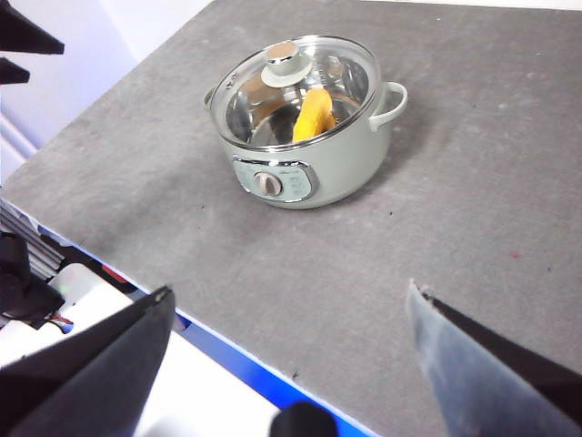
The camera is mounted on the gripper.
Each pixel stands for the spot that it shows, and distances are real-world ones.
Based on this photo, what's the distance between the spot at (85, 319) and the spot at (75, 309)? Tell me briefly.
It's about 2.6 centimeters.
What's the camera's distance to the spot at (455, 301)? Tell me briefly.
Depth: 46.5 centimeters.
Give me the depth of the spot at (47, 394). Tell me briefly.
I'd estimate 7.1 centimeters.
